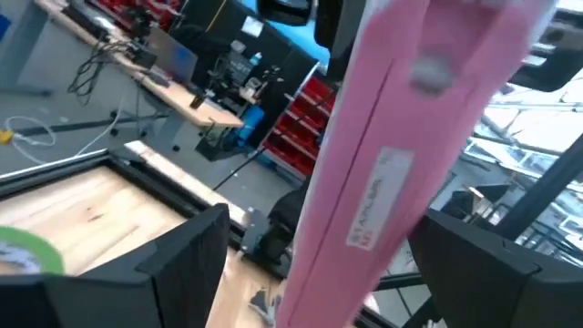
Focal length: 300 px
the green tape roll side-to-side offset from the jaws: left 29.7 cm
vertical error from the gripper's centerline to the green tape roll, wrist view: down 12.9 cm
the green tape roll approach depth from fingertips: 16.4 cm
